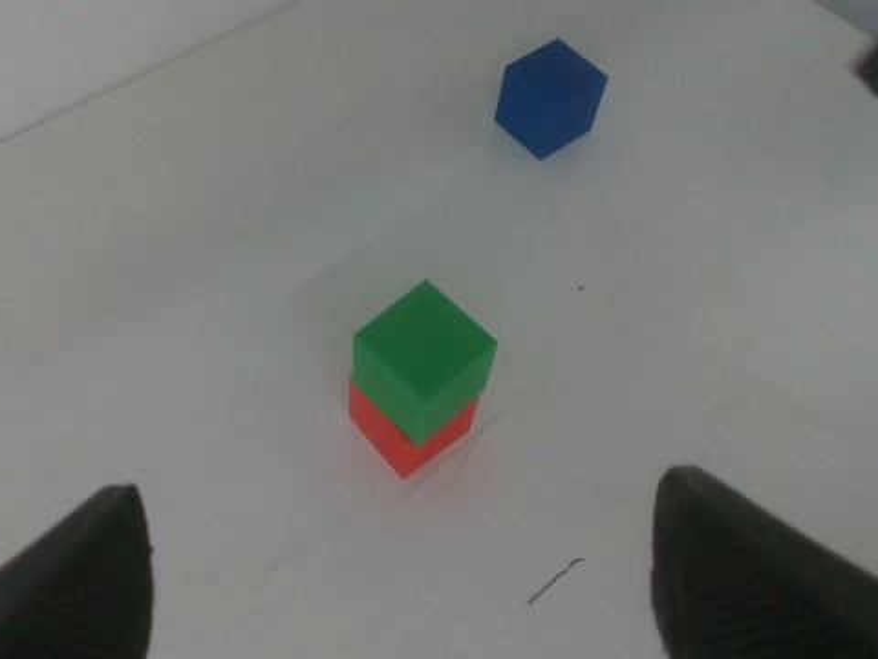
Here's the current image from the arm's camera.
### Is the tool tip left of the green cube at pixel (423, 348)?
yes

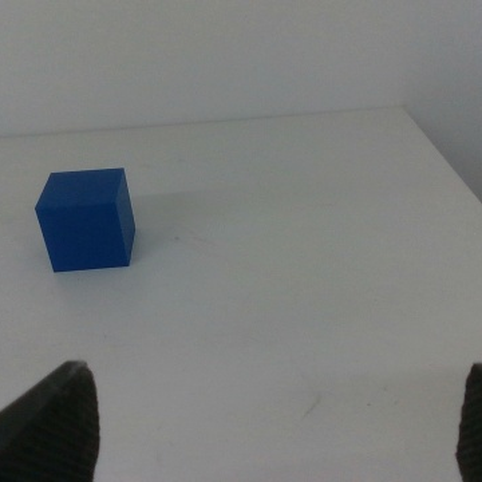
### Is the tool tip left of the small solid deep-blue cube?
no

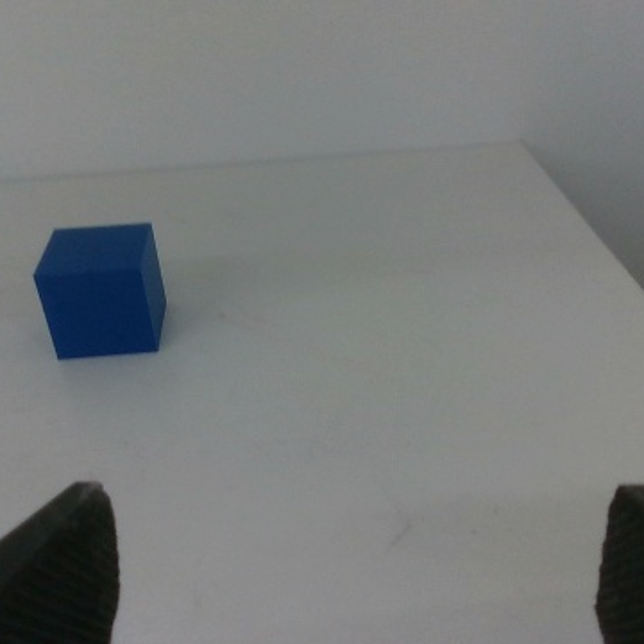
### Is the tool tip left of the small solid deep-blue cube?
no

